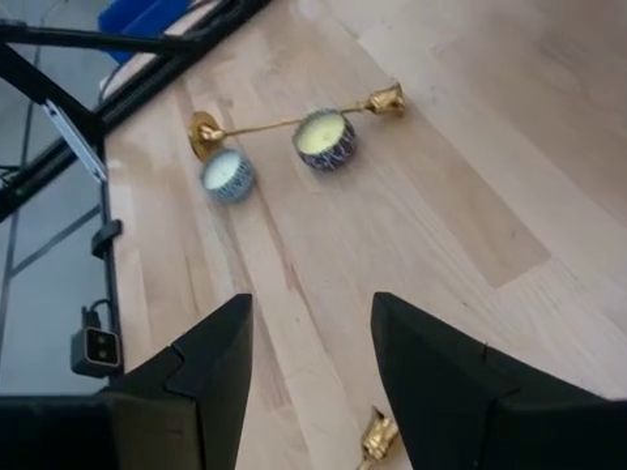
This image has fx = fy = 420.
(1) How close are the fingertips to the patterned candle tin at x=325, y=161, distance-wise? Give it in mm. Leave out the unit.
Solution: 339
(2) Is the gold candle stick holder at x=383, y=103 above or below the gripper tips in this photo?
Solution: above
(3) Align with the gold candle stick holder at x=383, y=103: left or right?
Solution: right
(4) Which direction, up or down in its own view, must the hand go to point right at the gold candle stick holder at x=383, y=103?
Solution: up
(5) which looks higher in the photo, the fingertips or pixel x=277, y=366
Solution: the fingertips
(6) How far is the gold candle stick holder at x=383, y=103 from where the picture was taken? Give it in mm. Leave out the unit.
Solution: 422
